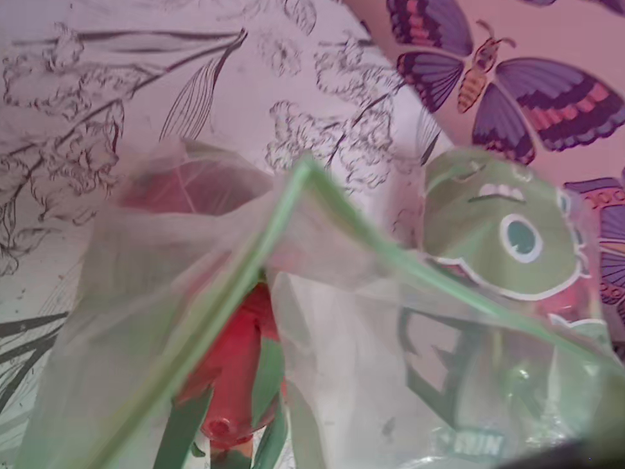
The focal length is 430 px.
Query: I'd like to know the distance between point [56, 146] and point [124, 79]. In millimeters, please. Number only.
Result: 94
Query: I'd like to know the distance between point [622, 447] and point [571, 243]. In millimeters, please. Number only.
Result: 372
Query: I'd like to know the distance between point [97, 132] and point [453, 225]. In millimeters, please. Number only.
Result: 332
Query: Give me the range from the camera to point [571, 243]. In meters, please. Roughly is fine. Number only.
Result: 0.41
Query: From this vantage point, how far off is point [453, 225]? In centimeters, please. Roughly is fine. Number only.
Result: 40
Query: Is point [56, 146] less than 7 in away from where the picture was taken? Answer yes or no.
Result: No.
